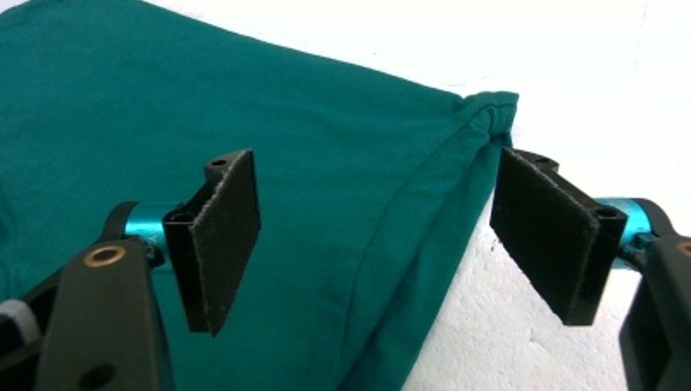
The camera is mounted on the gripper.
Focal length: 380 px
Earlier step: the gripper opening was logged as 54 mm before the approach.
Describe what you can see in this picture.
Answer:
A piece of dark green fabric, with a seam and a bunched corner, is spread over a white surface. Two black gripper fingers with shiny blue parts behind them reach in from the left and right sides.
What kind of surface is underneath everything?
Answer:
It is a white, slightly rough-looking surface.
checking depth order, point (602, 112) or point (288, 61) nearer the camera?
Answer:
Comparing point (602, 112) and point (288, 61), the smaller distance from the camera belongs to point (602, 112).
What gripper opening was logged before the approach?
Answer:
The gripper opening was logged as 54 mm.
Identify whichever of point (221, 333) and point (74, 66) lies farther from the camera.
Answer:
Of point (221, 333) and point (74, 66), the more remote from the camera is point (74, 66).
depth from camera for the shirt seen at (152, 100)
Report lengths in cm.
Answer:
Along the camera's viewing axis, the shirt seen at (152, 100) is 21.5cm out.
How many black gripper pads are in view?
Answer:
Two
